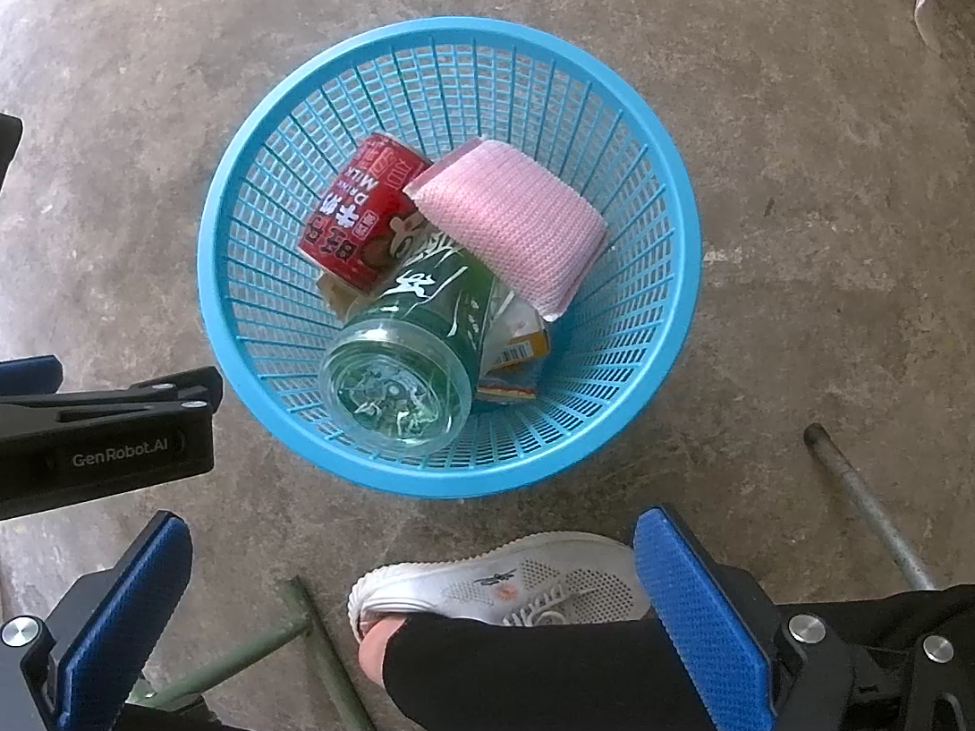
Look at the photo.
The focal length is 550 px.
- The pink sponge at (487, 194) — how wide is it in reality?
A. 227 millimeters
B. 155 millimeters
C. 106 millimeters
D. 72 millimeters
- C
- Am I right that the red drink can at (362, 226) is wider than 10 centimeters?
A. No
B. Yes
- A
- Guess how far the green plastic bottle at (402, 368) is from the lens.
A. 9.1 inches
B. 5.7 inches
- A
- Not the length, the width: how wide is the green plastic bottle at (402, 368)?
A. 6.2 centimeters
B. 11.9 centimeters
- A
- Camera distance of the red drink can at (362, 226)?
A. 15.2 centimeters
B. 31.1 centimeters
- B
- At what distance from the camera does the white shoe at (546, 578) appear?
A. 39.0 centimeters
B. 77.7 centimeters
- A
